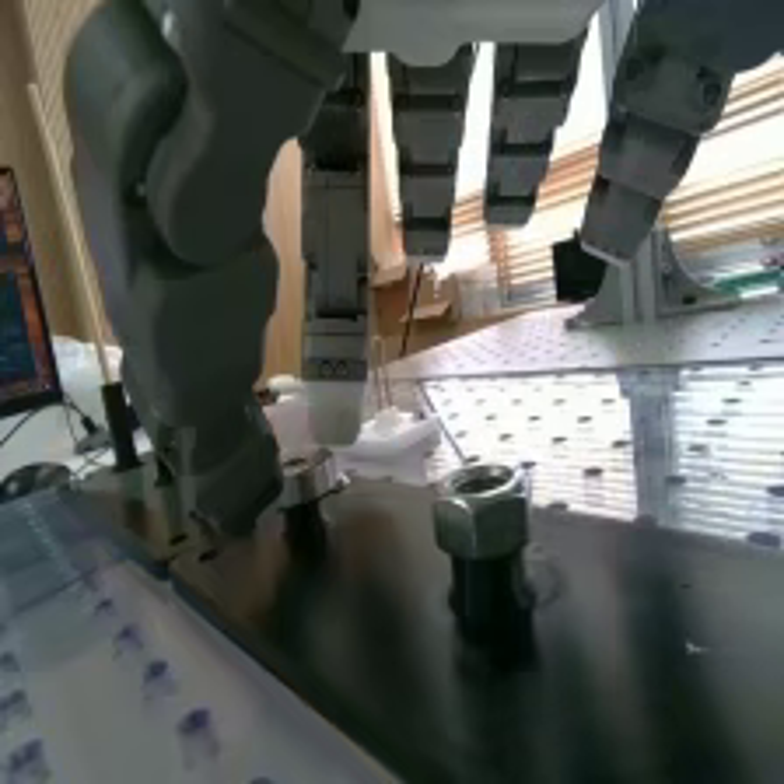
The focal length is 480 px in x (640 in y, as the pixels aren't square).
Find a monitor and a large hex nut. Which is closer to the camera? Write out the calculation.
Monitor: at (29, 369), depth ~ 82.4 cm
Large hex nut: at (481, 512), depth ~ 8.8 cm
Depths: 8.8 < 82.4
Answer: large hex nut
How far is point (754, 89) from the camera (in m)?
1.89
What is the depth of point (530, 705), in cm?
7.2
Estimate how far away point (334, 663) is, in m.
0.09
